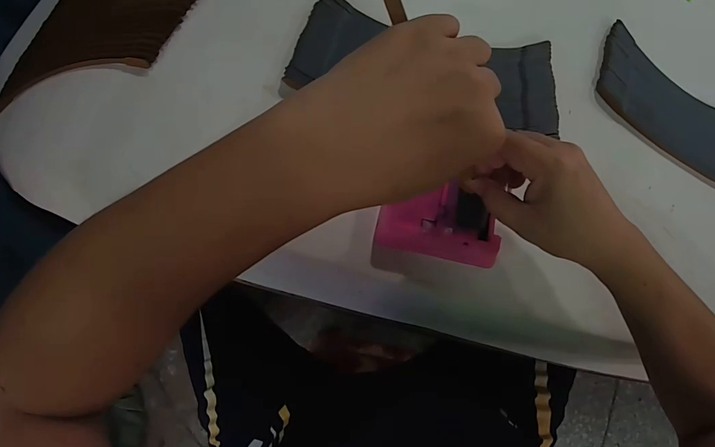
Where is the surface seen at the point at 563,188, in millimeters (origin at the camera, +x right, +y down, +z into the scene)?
(143, -25, 265)

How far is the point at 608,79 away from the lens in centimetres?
44.1

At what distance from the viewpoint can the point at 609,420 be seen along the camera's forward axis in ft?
3.166

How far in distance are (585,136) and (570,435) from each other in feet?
3.149

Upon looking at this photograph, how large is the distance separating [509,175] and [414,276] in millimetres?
125

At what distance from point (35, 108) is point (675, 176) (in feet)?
2.754

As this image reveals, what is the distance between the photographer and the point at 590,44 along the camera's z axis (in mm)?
459

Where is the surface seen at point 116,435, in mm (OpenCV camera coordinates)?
(-697, 587, 915)

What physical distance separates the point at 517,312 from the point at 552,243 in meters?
0.117

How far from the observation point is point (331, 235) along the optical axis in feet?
1.268

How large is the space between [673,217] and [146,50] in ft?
2.218

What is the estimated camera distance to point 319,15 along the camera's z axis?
1.483 ft

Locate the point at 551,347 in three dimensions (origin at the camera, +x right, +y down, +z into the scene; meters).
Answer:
(0.205, 0.132, 0.392)

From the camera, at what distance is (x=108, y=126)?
1.388ft

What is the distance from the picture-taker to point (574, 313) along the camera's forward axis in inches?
14.69

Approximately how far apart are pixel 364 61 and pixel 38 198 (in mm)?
472

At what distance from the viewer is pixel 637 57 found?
452 mm

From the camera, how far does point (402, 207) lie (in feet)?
1.195
